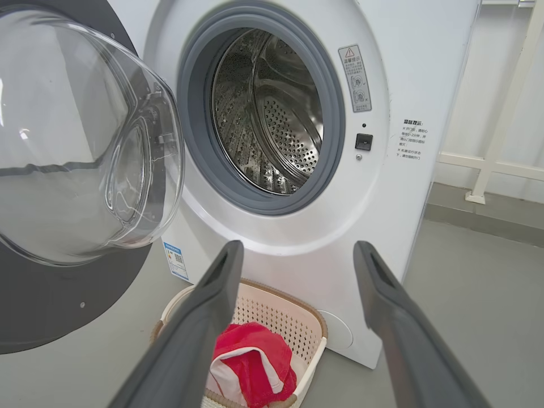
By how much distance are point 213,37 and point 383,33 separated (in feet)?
0.894

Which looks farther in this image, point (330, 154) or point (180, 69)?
point (180, 69)

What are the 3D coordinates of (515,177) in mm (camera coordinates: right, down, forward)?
(1056, -121, 1139)

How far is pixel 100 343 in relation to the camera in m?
0.637

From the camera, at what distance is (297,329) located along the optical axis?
564mm

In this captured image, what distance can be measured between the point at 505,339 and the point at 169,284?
0.905 meters

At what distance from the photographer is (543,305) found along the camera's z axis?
27.97 inches

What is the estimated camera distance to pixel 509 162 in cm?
106.2

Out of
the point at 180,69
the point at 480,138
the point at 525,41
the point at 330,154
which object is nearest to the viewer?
the point at 330,154

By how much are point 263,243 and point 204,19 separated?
402 millimetres

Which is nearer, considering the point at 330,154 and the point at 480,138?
the point at 330,154

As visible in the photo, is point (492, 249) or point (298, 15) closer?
point (298, 15)

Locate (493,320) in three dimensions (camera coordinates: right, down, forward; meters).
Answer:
(0.583, 0.306, 0.669)

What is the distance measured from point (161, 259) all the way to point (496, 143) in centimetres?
130.8

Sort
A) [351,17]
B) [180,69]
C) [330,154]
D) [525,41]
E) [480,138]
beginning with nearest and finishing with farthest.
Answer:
[351,17] → [330,154] → [180,69] → [525,41] → [480,138]

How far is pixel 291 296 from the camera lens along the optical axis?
56.8 centimetres

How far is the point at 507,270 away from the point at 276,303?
82.2cm

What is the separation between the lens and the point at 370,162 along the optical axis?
401mm

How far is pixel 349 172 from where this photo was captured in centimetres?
42.5

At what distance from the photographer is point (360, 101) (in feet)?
1.248

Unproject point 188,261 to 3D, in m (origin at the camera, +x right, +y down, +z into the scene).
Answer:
(-0.221, 0.152, 0.740)

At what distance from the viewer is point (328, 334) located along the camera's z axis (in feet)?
1.820

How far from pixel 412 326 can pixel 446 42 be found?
0.342m
